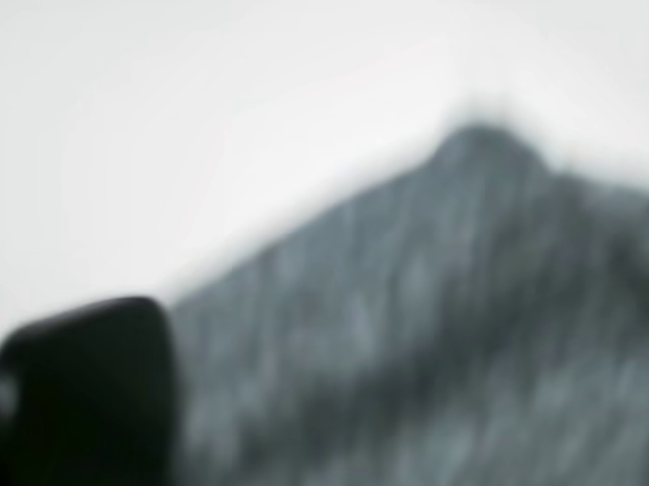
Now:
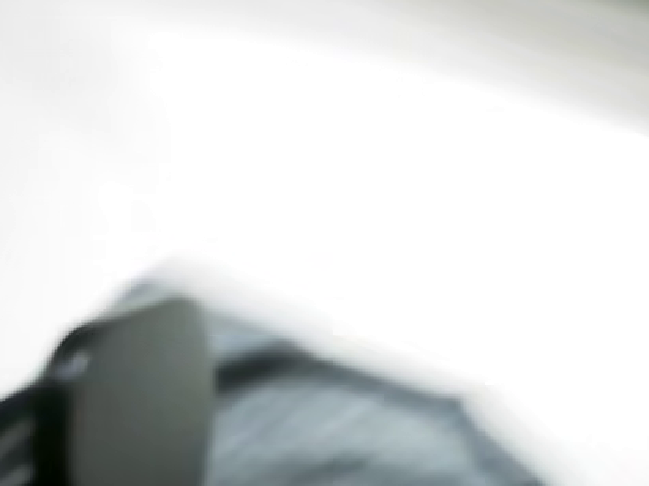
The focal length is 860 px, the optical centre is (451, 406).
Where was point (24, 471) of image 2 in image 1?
on the gripper
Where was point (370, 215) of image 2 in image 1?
out of view
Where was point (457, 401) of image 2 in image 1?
out of view
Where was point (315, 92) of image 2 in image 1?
out of view
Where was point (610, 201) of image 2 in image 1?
out of view
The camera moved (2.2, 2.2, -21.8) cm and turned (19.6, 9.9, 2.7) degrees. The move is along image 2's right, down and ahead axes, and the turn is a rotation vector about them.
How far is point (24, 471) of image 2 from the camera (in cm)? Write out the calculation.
Match in image 1: it moves with the camera, so can't triangulate
Depth by eye ~ 7.5 cm
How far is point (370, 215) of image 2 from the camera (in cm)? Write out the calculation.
Match in image 1: out of view, so can't triangulate
Depth by eye ~ 42.4 cm
